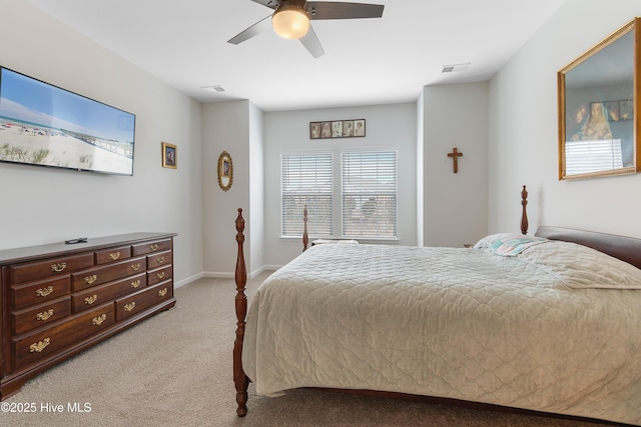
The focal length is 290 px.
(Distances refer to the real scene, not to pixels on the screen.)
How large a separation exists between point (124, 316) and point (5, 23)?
98.7 inches

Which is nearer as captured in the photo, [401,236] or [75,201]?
[75,201]

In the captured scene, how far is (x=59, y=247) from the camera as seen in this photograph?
7.52 feet

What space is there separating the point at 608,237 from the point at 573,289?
0.75 metres

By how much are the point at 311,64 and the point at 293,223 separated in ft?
8.70

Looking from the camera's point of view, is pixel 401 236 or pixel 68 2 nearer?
pixel 68 2

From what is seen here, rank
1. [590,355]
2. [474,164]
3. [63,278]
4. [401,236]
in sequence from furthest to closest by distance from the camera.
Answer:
[401,236], [474,164], [63,278], [590,355]

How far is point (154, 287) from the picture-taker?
122 inches

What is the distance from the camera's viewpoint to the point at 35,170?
94.1 inches

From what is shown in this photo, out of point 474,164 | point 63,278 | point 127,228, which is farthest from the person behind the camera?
point 474,164

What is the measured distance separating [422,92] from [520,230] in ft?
7.58

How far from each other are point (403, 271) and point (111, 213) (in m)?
3.07

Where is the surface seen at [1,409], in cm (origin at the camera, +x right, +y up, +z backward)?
(-188, -115, -172)

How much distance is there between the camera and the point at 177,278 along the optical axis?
13.7ft

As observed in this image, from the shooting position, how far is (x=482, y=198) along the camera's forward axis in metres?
4.03

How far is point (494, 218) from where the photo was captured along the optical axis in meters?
3.82

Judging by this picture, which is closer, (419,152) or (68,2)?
(68,2)

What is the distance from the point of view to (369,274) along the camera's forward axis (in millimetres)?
1745

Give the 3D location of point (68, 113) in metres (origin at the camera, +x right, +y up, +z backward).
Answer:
(-2.19, 0.87, -2.53)

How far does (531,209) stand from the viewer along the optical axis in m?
2.97

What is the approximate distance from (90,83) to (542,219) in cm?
459

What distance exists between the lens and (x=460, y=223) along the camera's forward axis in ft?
13.4

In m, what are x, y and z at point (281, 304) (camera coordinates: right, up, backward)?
(-0.21, -0.49, -1.56)
